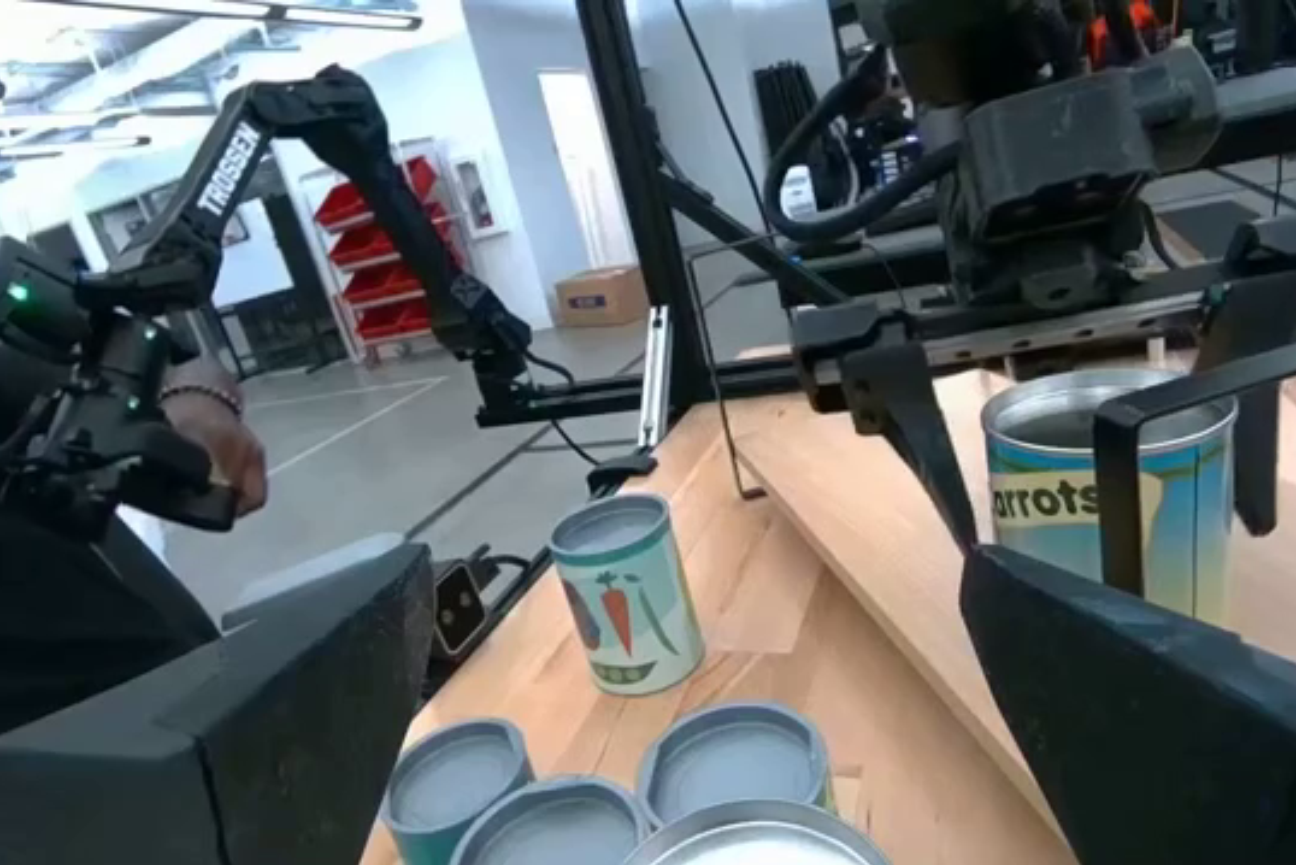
- Is the can at column 613, row 540 less broad than 10 cm?
A. Yes
B. No
- A. Yes
- On the screen, to get to the cardboard box at column 603, row 297, which vertical direction does the can at column 613, row 540 need to take?
A. up
B. down
- A. up
- With respect to the cardboard box at column 603, row 297, where is the can at column 613, row 540 in depth from the camera: farther or closer?
A. closer
B. farther
- A. closer
